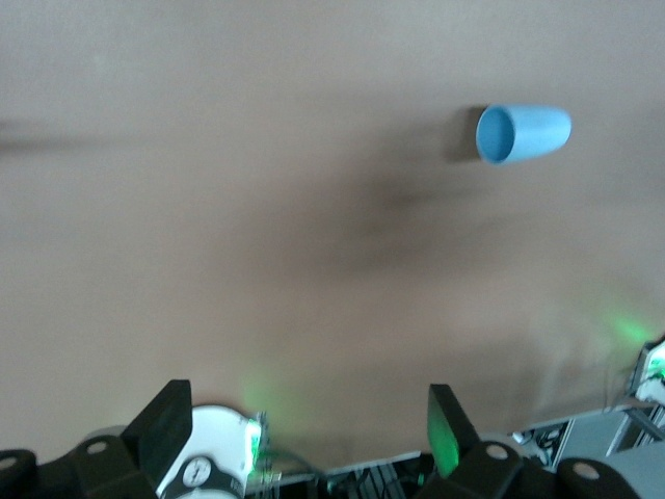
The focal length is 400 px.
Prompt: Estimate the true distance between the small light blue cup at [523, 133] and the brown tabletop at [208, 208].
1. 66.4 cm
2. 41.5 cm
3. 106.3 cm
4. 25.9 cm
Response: 2.

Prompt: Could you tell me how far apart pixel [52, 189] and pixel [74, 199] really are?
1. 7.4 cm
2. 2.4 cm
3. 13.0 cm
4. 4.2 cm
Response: 2.

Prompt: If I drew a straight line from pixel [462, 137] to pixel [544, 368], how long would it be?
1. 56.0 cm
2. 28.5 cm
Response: 1.

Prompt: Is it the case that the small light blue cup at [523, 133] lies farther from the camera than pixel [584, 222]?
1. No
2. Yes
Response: 1.

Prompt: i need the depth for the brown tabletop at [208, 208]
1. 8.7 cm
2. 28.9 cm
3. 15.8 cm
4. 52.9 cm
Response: 4.

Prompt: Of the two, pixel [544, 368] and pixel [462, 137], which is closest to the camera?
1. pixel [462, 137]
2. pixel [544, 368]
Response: 1.

